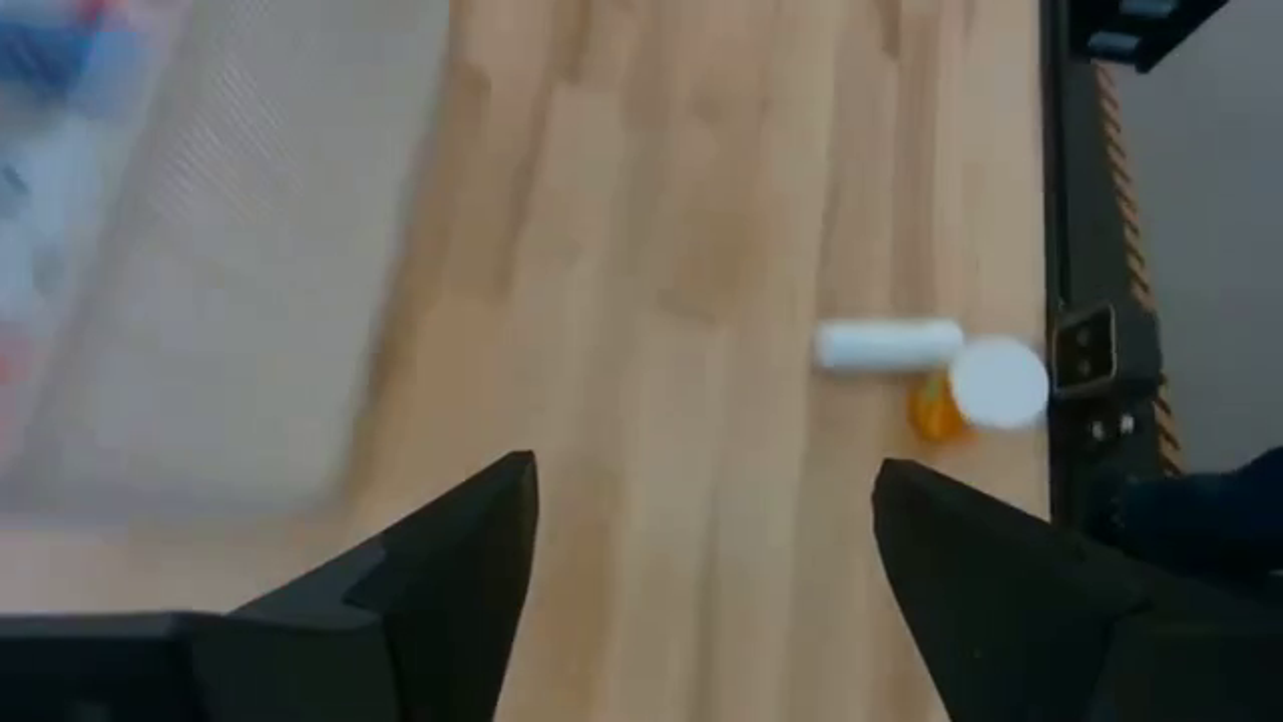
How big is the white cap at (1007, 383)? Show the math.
Actual span ≈ 4.4 cm
Edge pixels: (951, 383), (1047, 383)
Span in pixels = 1047 - 951 = 96 px
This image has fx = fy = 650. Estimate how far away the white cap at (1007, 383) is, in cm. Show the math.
Distance from the camera = focal length * actual span / span in pixels = 650 * 4.4 / 96 = 29.8 cm
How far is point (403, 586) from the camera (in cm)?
6.2
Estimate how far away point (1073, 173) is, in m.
0.41
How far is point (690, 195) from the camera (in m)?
0.40
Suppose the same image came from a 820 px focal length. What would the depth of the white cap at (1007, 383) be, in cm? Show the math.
Distance from the camera = focal length * actual span / span in pixels = 820 * 4.4 / 96 = 37.6 cm
